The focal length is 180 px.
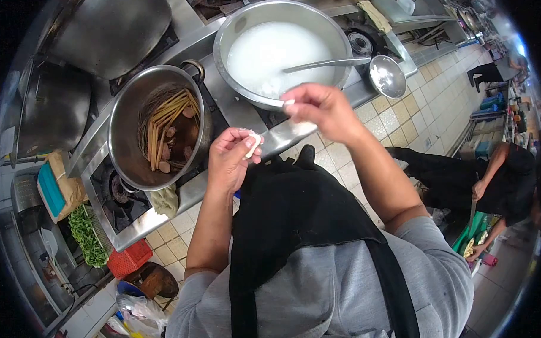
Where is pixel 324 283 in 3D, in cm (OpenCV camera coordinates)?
(5.5, 11.7, 15.4)

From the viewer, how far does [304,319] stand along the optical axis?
12.8cm

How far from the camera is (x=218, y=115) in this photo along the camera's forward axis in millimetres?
548

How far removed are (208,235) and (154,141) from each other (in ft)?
1.176

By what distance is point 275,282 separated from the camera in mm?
174

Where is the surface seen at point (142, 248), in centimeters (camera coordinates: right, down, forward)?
(-120.7, 74.6, 129.3)

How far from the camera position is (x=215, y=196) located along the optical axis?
1.065 feet

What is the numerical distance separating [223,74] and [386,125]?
149.9 centimetres

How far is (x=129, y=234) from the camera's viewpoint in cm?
56.6

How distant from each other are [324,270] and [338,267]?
19mm

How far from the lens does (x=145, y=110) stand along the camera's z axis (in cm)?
46.1

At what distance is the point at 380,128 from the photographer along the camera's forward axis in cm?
135.0

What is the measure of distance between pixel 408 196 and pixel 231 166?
32.8cm

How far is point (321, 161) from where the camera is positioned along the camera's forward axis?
136.9cm

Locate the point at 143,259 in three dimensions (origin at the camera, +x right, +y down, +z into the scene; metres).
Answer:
(-1.192, 0.841, 1.249)

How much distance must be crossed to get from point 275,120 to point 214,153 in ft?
0.970

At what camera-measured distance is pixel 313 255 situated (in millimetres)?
193
